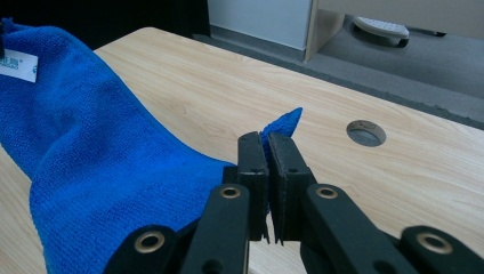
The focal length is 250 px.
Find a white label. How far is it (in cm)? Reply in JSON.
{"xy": [18, 62], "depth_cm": 18.0}
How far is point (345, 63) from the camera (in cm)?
151.3
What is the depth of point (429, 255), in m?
0.050
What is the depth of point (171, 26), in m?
1.689
